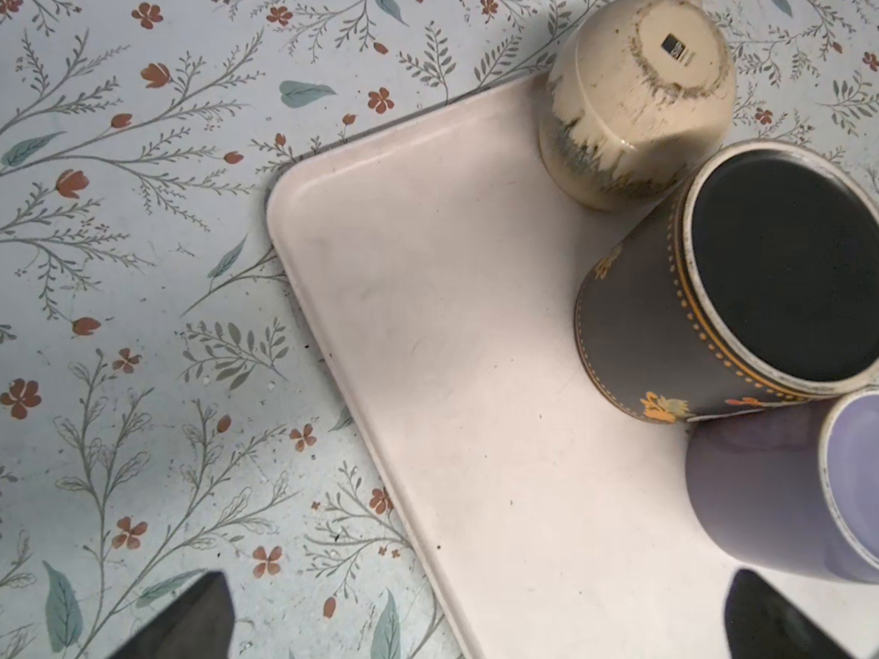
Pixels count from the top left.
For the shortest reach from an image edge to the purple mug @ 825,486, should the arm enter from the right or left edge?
right

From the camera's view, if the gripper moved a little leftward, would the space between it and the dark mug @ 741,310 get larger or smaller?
larger

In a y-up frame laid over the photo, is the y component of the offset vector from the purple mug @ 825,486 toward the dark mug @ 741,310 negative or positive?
positive

